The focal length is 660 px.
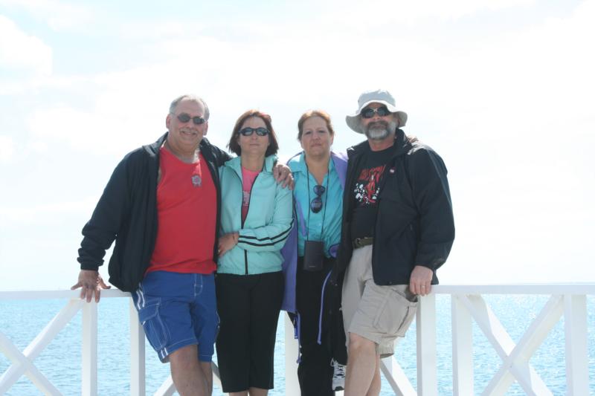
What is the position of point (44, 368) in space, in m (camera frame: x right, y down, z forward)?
(-11.89, 8.03, 31.03)

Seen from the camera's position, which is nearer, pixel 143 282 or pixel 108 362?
pixel 143 282

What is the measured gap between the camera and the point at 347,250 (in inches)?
148

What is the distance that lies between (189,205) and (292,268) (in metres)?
0.74

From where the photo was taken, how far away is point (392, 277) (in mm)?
3529

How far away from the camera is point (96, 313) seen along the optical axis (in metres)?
3.85

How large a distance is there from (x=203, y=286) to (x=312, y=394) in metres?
1.02

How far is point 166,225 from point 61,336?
53133 mm

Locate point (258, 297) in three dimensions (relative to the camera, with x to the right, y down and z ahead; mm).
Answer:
(-231, 589, 3906)

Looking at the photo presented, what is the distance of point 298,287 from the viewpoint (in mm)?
4070

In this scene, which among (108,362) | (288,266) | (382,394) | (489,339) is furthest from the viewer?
(108,362)

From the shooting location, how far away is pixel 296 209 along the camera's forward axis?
13.4 feet

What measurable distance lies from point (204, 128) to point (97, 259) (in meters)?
0.98

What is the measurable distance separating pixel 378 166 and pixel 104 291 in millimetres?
1729

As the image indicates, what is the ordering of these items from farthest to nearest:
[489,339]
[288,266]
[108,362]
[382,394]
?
[108,362]
[382,394]
[288,266]
[489,339]

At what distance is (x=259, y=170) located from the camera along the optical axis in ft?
13.4

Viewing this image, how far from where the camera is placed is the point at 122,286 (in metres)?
3.71

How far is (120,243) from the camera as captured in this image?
12.3ft

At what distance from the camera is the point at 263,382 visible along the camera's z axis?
394cm

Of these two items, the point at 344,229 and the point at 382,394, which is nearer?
the point at 344,229

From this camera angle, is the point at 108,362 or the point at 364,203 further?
the point at 108,362

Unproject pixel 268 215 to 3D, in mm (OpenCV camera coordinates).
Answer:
(-176, 107, 3955)

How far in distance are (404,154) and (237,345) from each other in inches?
58.1
